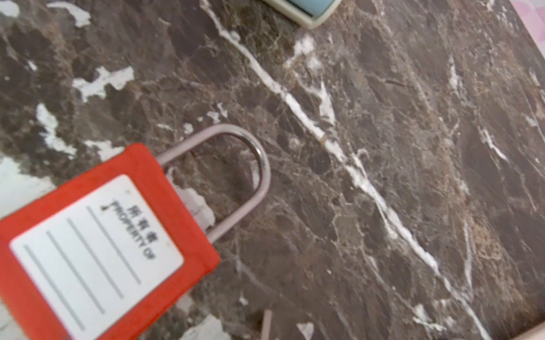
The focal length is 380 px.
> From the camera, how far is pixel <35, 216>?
About 0.082 m.
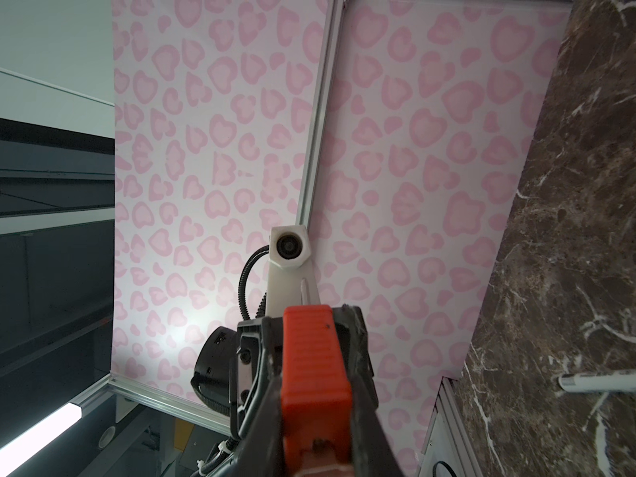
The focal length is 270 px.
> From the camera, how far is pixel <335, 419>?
About 0.075 m.
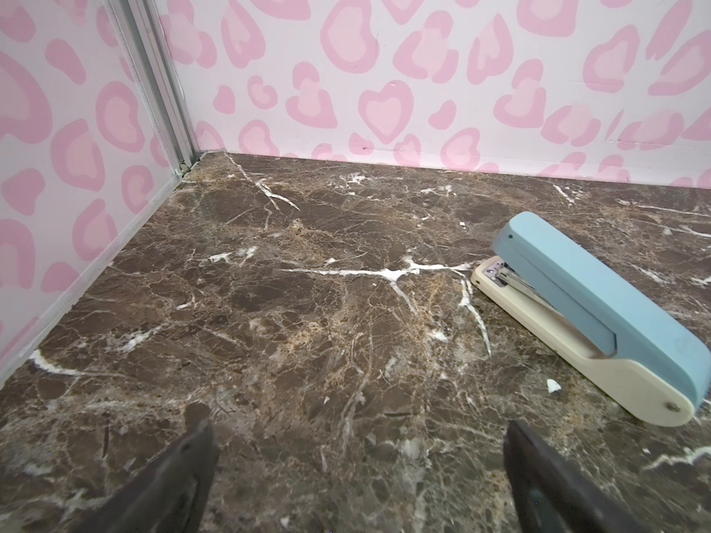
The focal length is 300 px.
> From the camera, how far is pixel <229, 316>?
About 0.238 m.
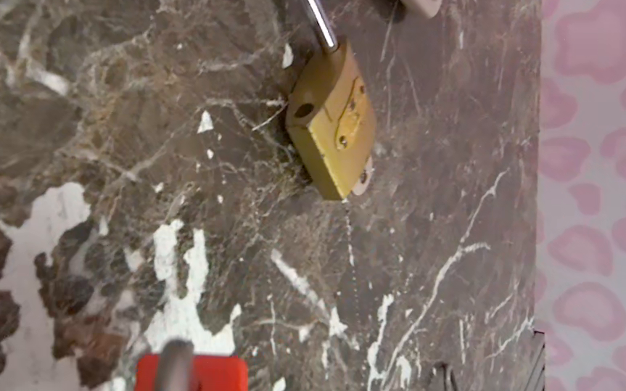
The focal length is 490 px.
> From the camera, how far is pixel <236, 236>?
About 0.167 m.
